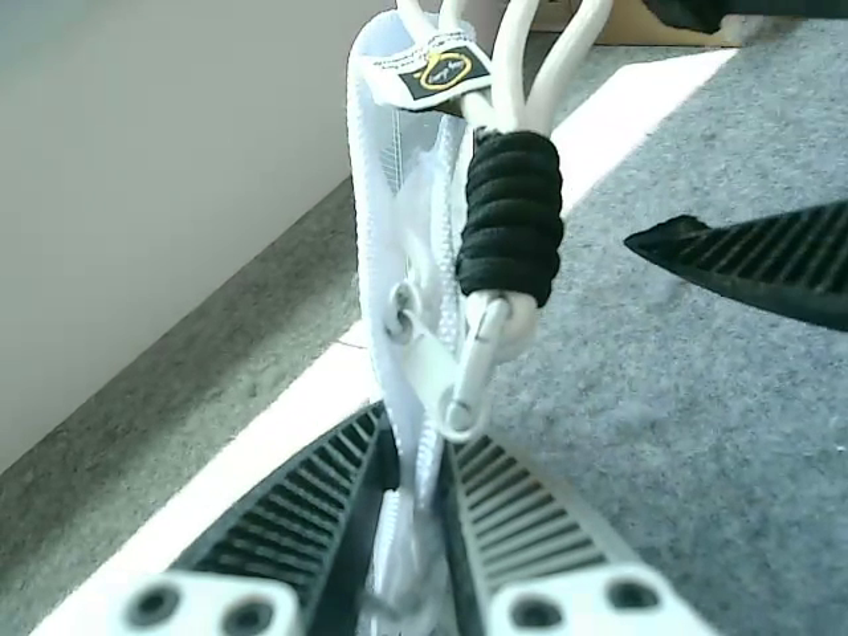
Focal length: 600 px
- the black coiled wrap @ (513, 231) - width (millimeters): 16
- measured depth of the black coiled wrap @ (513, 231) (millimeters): 98
